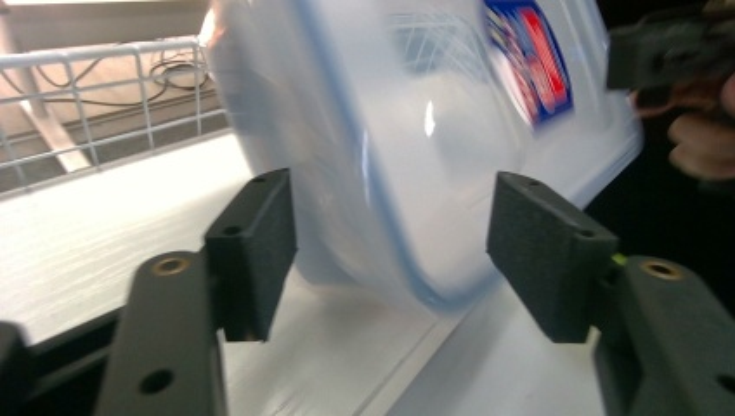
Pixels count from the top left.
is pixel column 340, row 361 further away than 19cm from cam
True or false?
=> true
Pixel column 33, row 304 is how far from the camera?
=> 30.7cm
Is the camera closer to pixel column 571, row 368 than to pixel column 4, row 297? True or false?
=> false
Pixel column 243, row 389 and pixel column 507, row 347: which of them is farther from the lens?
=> pixel column 507, row 347
